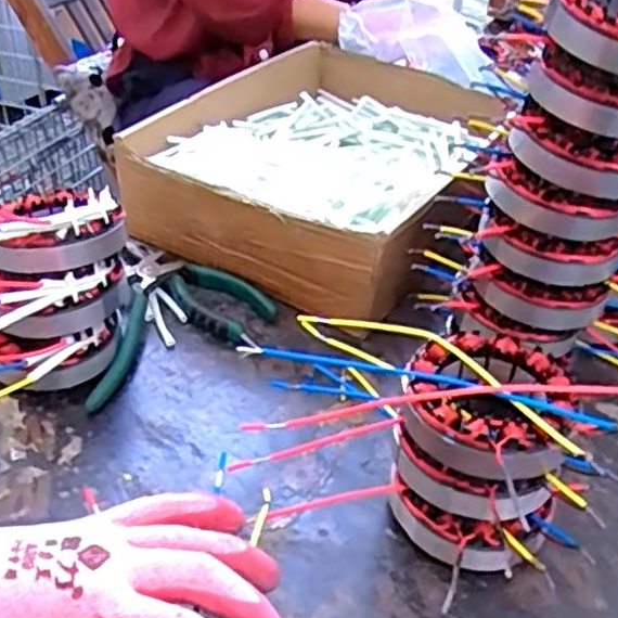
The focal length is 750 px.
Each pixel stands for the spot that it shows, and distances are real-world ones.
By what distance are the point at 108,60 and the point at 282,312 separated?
2.378 feet

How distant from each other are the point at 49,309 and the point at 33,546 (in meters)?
0.175

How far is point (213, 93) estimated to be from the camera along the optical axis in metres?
0.652

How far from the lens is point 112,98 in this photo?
43.50 inches

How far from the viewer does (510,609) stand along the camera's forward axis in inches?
15.47

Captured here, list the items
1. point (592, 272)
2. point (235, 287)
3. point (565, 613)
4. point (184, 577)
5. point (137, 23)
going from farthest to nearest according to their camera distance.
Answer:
point (137, 23) → point (235, 287) → point (592, 272) → point (565, 613) → point (184, 577)

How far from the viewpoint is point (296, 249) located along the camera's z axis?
0.522 meters

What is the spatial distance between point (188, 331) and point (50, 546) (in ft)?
0.800

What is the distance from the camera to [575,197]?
0.414 metres

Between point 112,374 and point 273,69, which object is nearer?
point 112,374

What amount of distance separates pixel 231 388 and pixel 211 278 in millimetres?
111

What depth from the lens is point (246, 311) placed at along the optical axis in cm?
56.6

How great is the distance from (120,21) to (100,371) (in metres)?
0.764

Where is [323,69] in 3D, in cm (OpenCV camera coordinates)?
(1.5, -24.9, 77.2)

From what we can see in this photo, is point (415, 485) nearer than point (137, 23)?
Yes

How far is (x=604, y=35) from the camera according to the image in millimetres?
364

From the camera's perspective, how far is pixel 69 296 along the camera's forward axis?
0.452m

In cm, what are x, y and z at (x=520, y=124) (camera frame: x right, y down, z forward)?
(11.8, -10.3, 41.3)

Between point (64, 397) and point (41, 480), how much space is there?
0.208ft

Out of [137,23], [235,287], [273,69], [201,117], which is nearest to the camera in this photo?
[235,287]

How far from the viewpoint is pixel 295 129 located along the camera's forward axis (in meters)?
0.724

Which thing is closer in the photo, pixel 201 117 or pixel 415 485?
pixel 415 485

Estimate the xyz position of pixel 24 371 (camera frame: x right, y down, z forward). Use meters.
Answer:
(-0.170, 0.037, 0.455)
